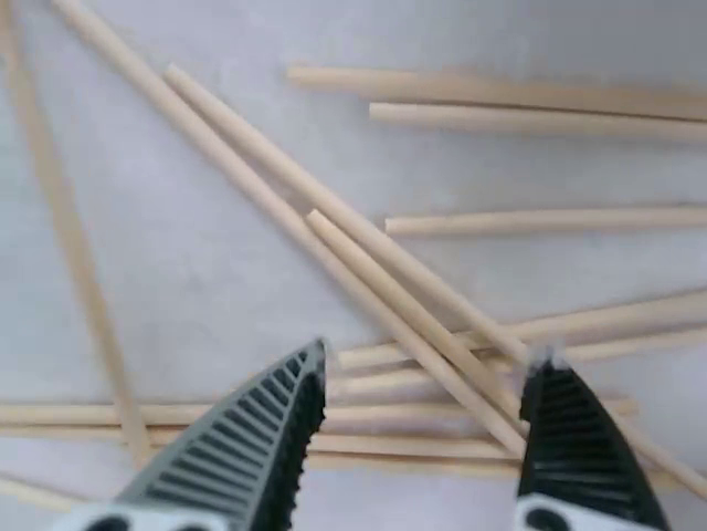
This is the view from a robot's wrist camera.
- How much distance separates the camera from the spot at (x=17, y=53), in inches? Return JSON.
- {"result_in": 4.2}
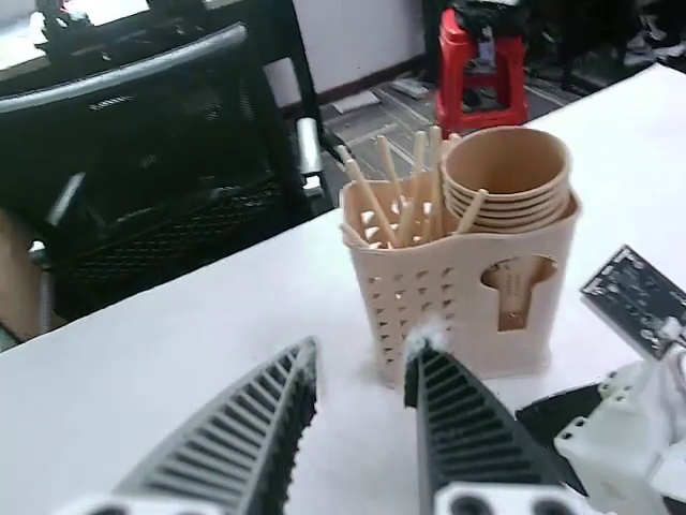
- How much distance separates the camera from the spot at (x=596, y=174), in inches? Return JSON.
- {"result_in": 19.5}
